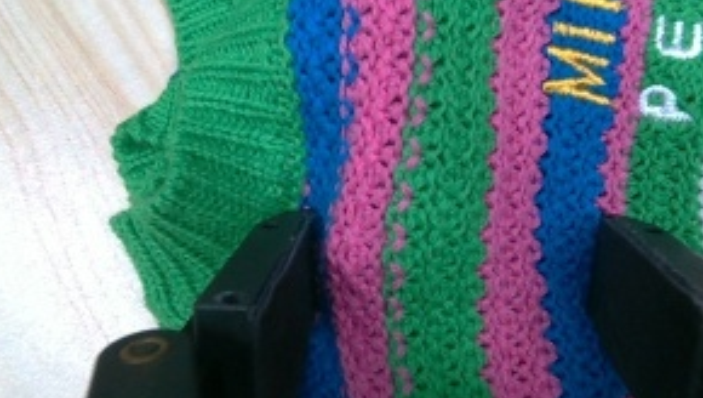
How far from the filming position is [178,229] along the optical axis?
0.311 ft

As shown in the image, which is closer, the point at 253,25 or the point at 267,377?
the point at 267,377

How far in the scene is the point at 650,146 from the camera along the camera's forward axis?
0.082 metres

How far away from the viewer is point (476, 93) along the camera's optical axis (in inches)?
3.29

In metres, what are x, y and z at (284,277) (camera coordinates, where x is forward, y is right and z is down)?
(0.073, -0.009, 0.011)

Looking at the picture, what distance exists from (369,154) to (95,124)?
7.1cm

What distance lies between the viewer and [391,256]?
84mm

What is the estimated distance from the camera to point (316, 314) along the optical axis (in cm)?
8.7

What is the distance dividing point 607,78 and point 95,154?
0.347ft

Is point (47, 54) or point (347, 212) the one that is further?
point (47, 54)

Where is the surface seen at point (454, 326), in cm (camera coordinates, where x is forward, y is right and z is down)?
(8.3, 1.7, 2.0)

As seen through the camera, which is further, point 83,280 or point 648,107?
point 83,280

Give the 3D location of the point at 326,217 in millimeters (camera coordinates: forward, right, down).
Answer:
(87, -4, 3)

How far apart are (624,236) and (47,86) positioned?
4.88 inches

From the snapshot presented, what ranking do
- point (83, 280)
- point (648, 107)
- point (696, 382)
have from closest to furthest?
point (696, 382)
point (648, 107)
point (83, 280)

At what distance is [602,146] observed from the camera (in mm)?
83

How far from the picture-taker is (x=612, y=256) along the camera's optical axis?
0.078m

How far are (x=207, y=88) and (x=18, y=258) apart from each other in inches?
2.47

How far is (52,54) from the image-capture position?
0.417 ft

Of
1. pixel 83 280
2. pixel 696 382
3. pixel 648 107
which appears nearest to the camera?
pixel 696 382

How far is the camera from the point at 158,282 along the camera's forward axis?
0.315 feet

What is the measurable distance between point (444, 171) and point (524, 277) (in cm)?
2.2

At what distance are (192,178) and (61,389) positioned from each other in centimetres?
5.8
